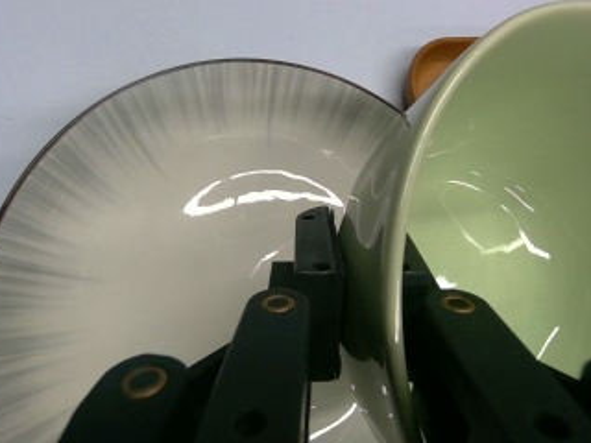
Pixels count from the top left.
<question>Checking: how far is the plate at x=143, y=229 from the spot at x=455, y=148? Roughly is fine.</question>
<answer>roughly 119 mm</answer>
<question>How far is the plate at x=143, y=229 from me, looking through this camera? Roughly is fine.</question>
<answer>roughly 150 mm</answer>
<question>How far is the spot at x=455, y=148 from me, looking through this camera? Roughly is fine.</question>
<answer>roughly 145 mm</answer>
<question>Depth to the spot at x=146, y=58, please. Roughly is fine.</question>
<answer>roughly 172 mm</answer>
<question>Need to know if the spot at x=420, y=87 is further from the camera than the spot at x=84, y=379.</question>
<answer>yes</answer>
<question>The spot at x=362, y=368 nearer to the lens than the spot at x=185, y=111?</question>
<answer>yes</answer>
